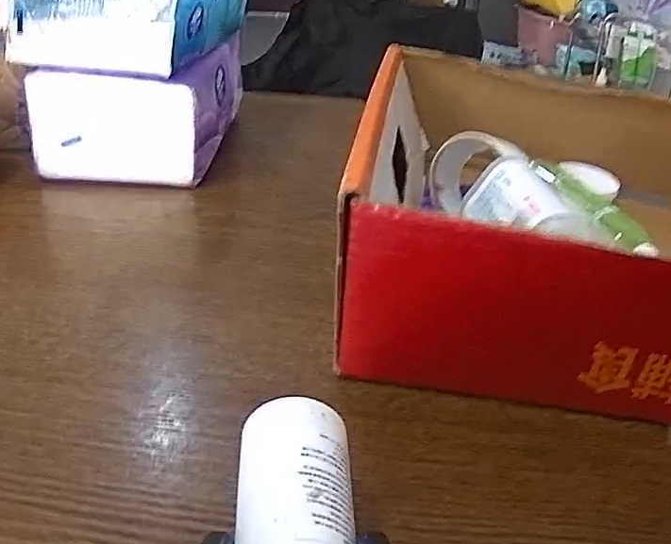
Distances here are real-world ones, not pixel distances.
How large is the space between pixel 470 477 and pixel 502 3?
2.821 m

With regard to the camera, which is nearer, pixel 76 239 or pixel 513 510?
pixel 513 510

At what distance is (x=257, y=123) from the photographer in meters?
0.478

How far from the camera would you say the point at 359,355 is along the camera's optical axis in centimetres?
24.4

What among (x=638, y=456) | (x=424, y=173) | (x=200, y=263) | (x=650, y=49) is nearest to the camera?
(x=638, y=456)

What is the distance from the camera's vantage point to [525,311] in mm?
222

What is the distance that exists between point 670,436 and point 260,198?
0.774 ft

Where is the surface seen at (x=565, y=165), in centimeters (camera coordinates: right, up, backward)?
(14.0, 6.8, -41.2)

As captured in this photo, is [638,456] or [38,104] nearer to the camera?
[638,456]

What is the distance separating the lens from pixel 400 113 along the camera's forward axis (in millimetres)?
349

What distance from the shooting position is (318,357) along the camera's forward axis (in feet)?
0.857

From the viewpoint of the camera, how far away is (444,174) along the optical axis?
33.3cm

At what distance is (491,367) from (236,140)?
26.9 centimetres

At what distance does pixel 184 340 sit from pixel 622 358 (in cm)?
16.0

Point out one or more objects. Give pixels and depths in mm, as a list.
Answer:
- white bottle (297,502): 135 mm

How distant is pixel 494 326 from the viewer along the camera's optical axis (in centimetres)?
22.7

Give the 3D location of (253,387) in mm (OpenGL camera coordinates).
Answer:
(-29, -40, -244)

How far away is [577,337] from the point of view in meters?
0.225
